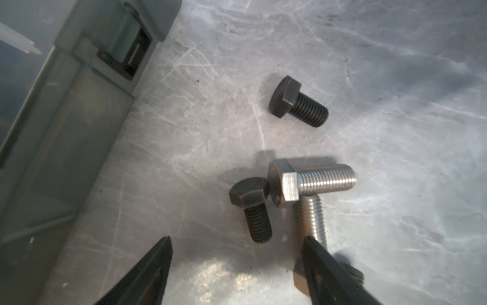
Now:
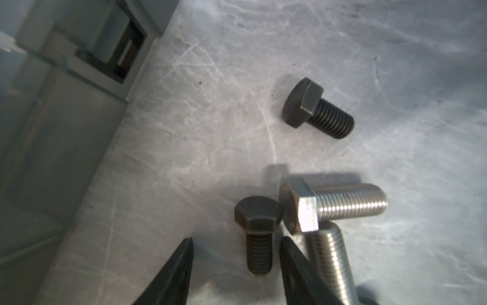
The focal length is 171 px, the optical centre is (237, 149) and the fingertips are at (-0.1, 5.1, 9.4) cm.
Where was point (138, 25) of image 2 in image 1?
[146, 31]
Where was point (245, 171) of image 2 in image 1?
[238, 156]
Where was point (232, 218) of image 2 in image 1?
[228, 198]
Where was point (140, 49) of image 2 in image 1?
[146, 52]
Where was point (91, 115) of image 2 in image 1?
[105, 106]
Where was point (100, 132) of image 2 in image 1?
[111, 122]
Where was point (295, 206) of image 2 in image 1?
[280, 181]
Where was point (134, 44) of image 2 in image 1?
[141, 47]
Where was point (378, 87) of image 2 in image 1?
[349, 84]
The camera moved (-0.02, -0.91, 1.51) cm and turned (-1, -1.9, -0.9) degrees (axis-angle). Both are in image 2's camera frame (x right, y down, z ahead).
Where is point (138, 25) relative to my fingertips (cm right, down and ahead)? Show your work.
Same point in image 1: (146, 31)
Lens distortion: small
Corrected for the turn = (146, 31) rotated by (1, 1.9, 0.9) degrees = (154, 27)
Shift in x = 154 − 138 = 16 px
Pixels from centre = 154 − 237 = -83 px
Depth = (focal length × move right − pixels from centre × move ahead) ÷ shift = (171 × (-0.02) − (-83) × 1.51) ÷ 16 = (-3.42 − (-125.33)) ÷ 16 = 121.91 ÷ 16 = 7.6 cm
Right of the camera ≈ -4.4 cm
Down from the camera ≈ -5.2 cm
From the fingertips = (right, down, depth) − fingertips = (-4.4, -5.2, 7.6) − (-0.1, 5.1, 9.4) = (-4.3, -10.3, -1.8) cm
Would closing now pinch that exact spot? no
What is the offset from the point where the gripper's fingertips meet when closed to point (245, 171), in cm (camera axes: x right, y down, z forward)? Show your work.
Same point in image 1: (238, 156)
Lens distortion: small
Corrected for the turn = (238, 156) rotated by (1, 1.9, 0.9) degrees = (244, 153)
Shift in y = 153 − 171 = -18 px
Pixels from centre = 153 − 149 = 4 px
Depth = (focal length × move down − pixels from centre × move ahead) ÷ shift = (171 × (-0.91) − 4 × 1.51) ÷ (-18) = (-155.61 − 6.04) ÷ (-18) = -161.65 ÷ (-18) = 9.0 cm
Right of the camera = (x − centre x) × depth ÷ focal length = (245 − 237) × 9.0 ÷ 171 = 0.4 cm
Down from the camera = (y − centre y) × depth ÷ focal length = (171 − 149) × 9.0 ÷ 171 = 1.2 cm
From the fingertips = (right, down, depth) − fingertips = (0.4, 1.2, 9.0) − (-0.1, 5.1, 9.4) = (0.5, -3.9, -0.4) cm
Would closing now pinch that exact spot? no
